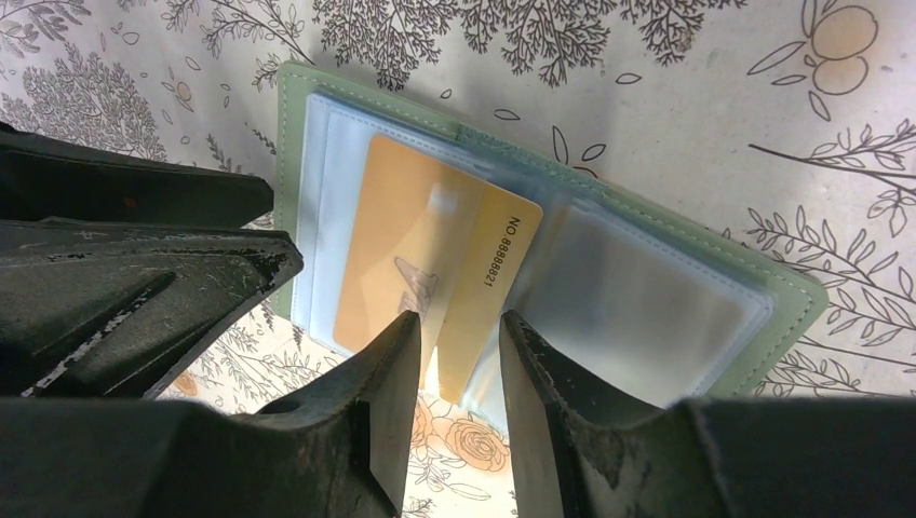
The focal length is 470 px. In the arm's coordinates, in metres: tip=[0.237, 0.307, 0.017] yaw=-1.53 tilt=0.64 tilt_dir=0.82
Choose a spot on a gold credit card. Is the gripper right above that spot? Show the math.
Gold credit card: pixel (443, 227)
Going straight down, the gripper lands at: (462, 319)
Offset right in the image ≈ -0.006 m
Offset up in the image ≈ 0.031 m
Image right, in the arm's axes = (cos(yaw), sin(yaw)) = (cos(-1.53), sin(-1.53)) = (0.041, -0.999)
Image up, in the arm's axes = (-sin(yaw), cos(yaw)) = (0.999, 0.041)
Move = offset right · image right + offset up · image up = -0.006 · (0.041, -0.999) + 0.031 · (0.999, 0.041) = (0.031, 0.007) m
New position = tip + move = (0.237, 0.307) + (0.031, 0.007) = (0.268, 0.314) m
Distance to move = √(0.031² + 0.007²) = 0.032 m
Lined up (within 0.02 m)? 0.032 ≥ 0.02, so no
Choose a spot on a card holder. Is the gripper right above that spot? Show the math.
Card holder: pixel (662, 304)
Going straight down, the gripper lands at: (462, 319)
Offset right in the image ≈ 0.057 m
Offset up in the image ≈ 0.017 m
Image right, in the arm's axes = (cos(yaw), sin(yaw)) = (cos(-1.53), sin(-1.53)) = (0.041, -0.999)
Image up, in the arm's axes = (-sin(yaw), cos(yaw)) = (0.999, 0.041)
Move = offset right · image right + offset up · image up = 0.057 · (0.041, -0.999) + 0.017 · (0.999, 0.041) = (0.019, -0.056) m
New position = tip + move = (0.237, 0.307) + (0.019, -0.056) = (0.256, 0.251) m
Distance to move = √(0.019² + (-0.056)²) = 0.059 m
Lined up (within 0.02 m)? 0.059 ≥ 0.02, so no
